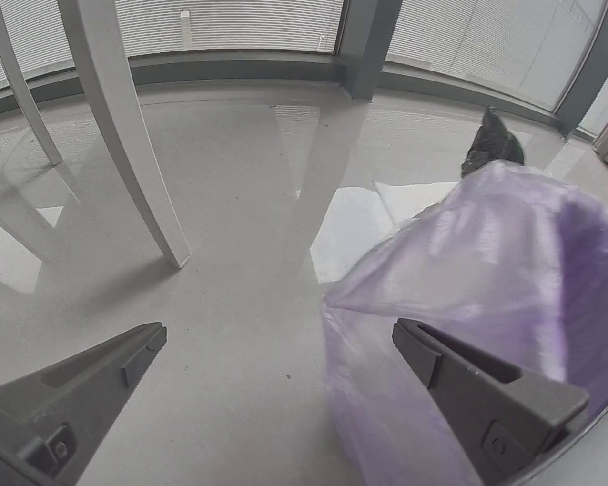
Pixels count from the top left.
Between the spot at (401, 190) and the spot at (226, 85), the lens is nearest to the spot at (401, 190).
The Euclidean distance from the spot at (432, 49) to the spot at (304, 421) measures 995 mm.
The z-distance from the camera to the spot at (432, 49) is 618 mm.
The spot at (327, 60) is at a depth of 571 mm.
In this image, the depth of the spot at (304, 421) is roughly 233 mm.
Of the two, the spot at (118, 267) and the spot at (262, 99), the farther is the spot at (262, 99).
The real-world distance between the spot at (262, 99) and the spot at (327, 60) is approximately 243 mm.
